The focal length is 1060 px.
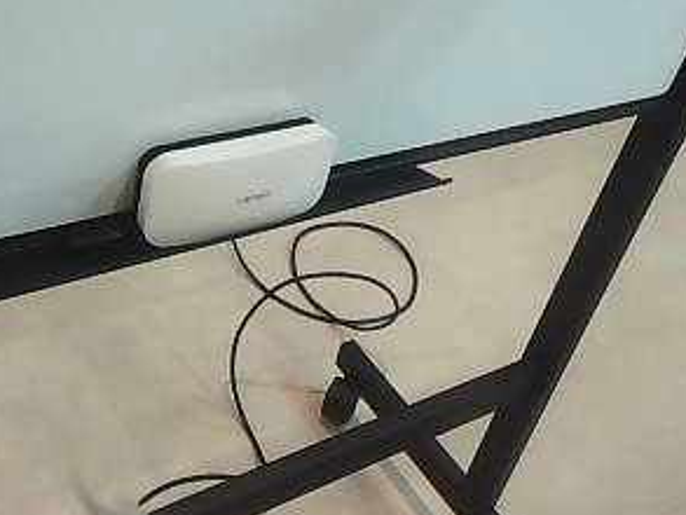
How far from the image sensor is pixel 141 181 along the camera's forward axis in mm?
603

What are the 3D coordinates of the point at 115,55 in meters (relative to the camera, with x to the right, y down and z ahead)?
(-0.120, -0.106, 0.546)

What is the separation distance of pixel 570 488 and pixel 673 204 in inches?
32.38

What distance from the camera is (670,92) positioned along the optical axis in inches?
36.46

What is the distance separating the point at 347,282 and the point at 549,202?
0.513 metres

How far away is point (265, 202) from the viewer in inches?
25.42

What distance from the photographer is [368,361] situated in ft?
4.695

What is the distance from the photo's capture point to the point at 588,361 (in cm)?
170.2

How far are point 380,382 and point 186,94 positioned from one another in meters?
0.863

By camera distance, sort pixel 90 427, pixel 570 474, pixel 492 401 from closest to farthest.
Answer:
pixel 492 401, pixel 90 427, pixel 570 474

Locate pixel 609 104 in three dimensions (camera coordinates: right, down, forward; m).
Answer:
(0.217, -0.126, 0.876)

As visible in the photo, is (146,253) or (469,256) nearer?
(146,253)

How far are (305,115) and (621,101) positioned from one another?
13.20 inches

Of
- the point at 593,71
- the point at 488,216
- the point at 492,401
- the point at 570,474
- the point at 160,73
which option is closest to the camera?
the point at 160,73

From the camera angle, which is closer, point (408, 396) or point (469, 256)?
point (408, 396)

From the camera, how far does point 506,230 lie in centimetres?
191.8

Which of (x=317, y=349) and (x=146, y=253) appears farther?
(x=317, y=349)

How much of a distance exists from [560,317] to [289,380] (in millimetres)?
516

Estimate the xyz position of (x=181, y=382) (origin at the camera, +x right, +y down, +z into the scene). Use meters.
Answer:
(-0.222, 0.171, 1.469)

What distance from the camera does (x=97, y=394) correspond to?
4.661ft

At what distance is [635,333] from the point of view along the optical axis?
1.781 meters

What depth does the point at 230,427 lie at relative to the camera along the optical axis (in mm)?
1428

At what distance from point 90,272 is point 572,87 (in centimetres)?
41.7
